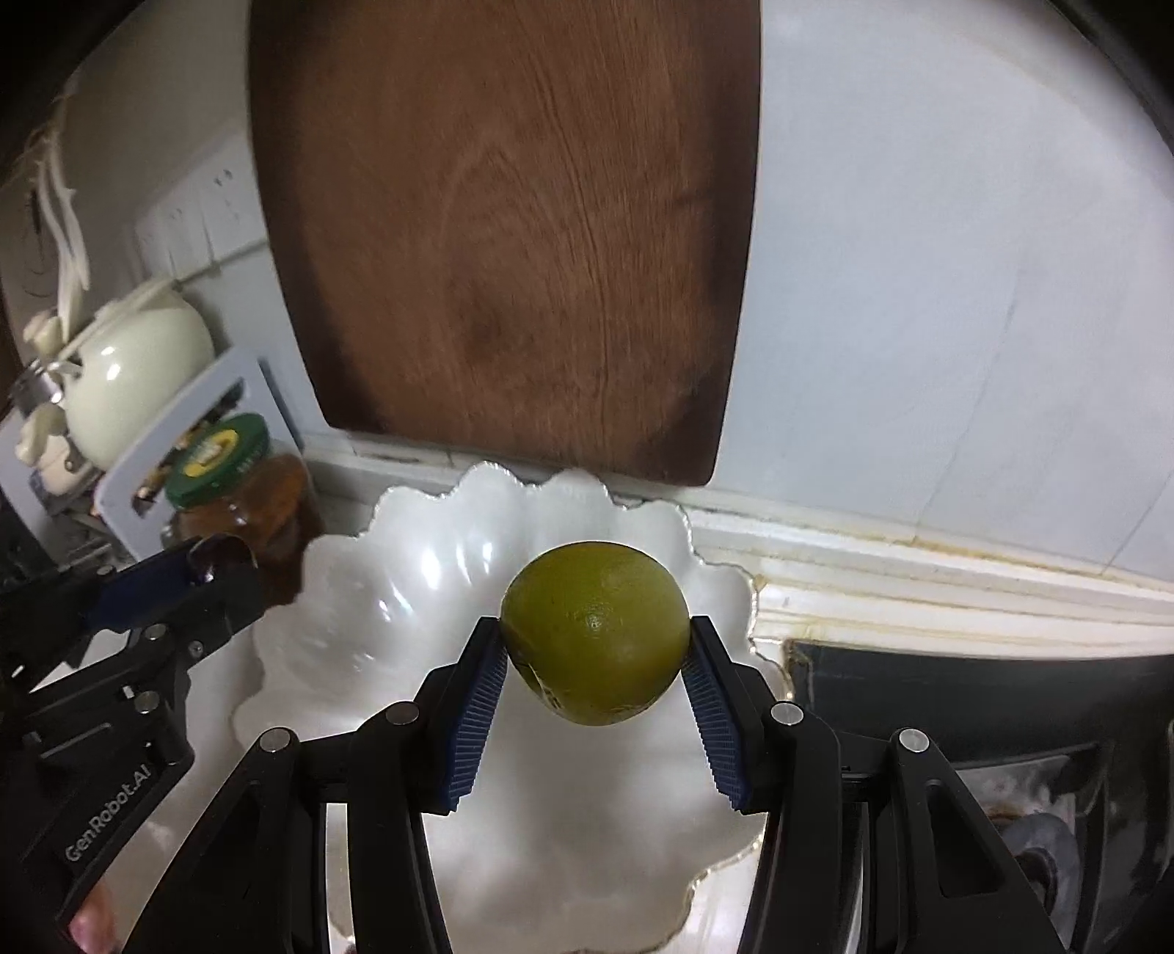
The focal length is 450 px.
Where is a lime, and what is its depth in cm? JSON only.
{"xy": [593, 617], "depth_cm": 9.6}
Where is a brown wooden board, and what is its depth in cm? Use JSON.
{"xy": [507, 200], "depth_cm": 15.5}
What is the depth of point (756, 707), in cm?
7.9
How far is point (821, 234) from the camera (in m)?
0.156
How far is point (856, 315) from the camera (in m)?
0.176
